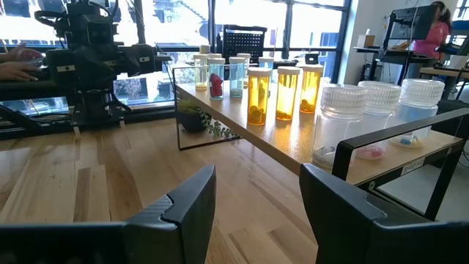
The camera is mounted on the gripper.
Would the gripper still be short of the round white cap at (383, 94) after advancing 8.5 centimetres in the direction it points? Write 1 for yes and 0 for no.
1

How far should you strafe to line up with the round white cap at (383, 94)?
I'd say 5.2 inches right.

